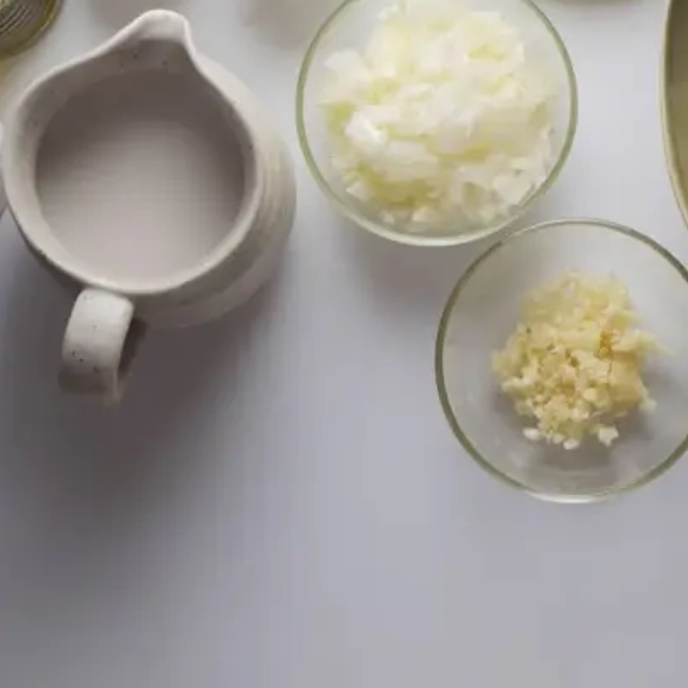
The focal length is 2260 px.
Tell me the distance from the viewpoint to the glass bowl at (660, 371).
87.9 cm.
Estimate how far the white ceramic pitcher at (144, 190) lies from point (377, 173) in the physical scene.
8.8 cm.
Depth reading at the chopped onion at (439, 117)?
85.4 cm.
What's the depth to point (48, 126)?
83.7 cm.
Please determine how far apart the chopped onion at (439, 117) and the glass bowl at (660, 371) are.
13.3 cm.
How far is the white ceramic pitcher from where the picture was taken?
84.7 cm.
